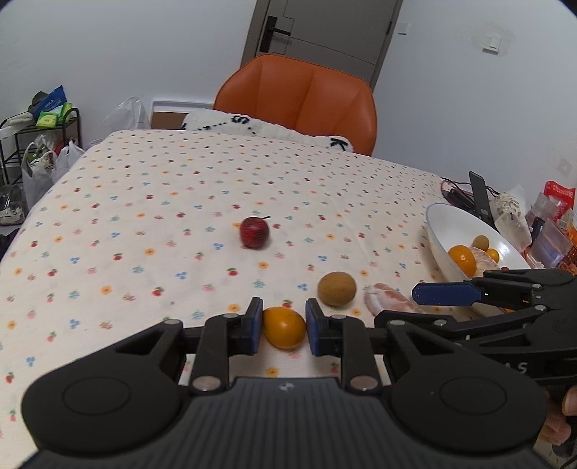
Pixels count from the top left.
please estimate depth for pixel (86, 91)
Depth: 110.1 centimetres.
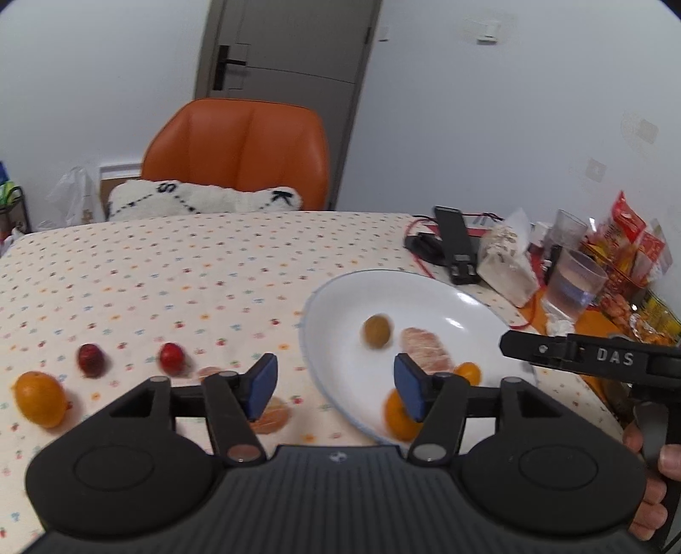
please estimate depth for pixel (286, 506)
Depth: 4.4 centimetres.
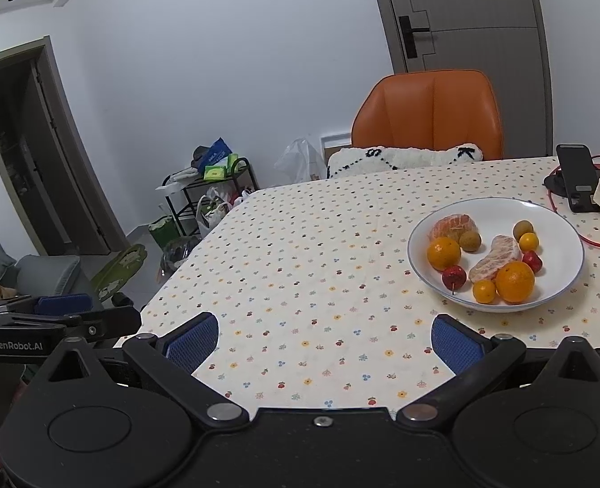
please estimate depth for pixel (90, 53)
Depth: 195.4 centimetres.
